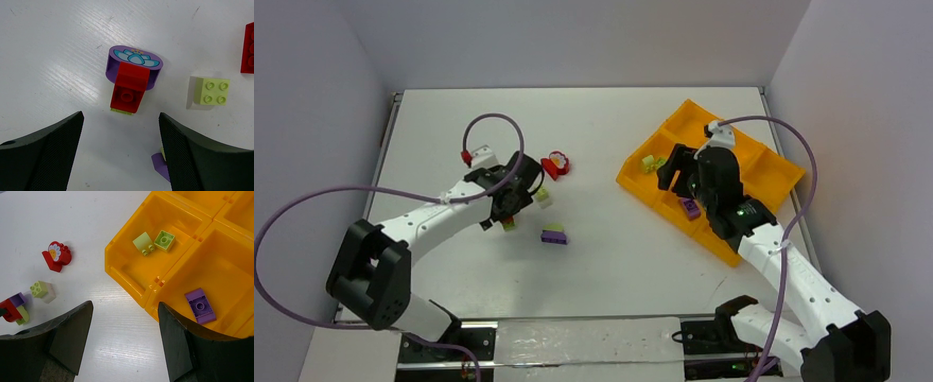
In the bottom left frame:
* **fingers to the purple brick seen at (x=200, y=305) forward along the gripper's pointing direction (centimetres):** 6
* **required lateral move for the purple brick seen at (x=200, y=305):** right
